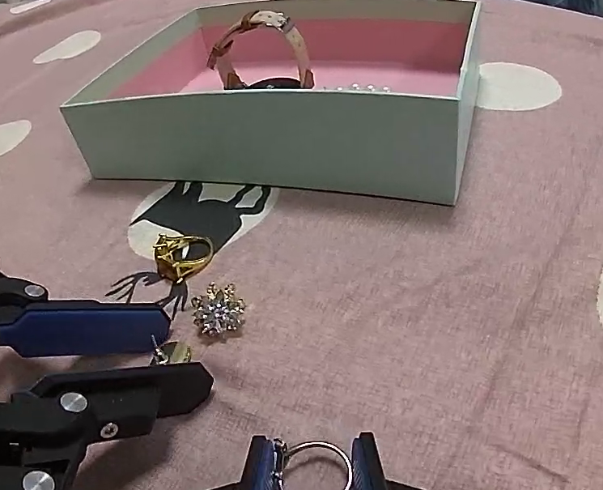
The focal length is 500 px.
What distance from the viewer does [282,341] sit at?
15.6 centimetres

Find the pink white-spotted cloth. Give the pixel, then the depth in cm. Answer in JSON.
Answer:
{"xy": [520, 295], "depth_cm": 15.4}

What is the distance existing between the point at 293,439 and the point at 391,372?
3.5 cm

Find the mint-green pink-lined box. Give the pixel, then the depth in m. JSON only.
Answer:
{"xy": [285, 141], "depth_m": 0.204}

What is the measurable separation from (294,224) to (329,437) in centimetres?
9.6

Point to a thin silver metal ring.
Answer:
(315, 475)

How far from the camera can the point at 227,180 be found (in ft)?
0.758

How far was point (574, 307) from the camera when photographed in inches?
5.74

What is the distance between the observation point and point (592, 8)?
873 mm

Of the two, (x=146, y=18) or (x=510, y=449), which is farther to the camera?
(x=146, y=18)

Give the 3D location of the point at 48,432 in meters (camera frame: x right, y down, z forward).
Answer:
(-0.055, 0.038, 0.091)

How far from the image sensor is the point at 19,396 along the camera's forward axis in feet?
0.334

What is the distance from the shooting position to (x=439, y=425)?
124 mm

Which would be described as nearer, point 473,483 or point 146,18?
point 473,483

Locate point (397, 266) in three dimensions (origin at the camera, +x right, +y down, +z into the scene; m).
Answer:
(0.034, 0.007, 0.175)

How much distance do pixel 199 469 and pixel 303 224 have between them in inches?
4.21

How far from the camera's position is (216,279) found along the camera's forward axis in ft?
0.605

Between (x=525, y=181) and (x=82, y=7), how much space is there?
0.548m

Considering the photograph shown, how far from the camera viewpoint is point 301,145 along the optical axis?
8.00 inches

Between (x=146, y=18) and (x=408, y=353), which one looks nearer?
(x=408, y=353)
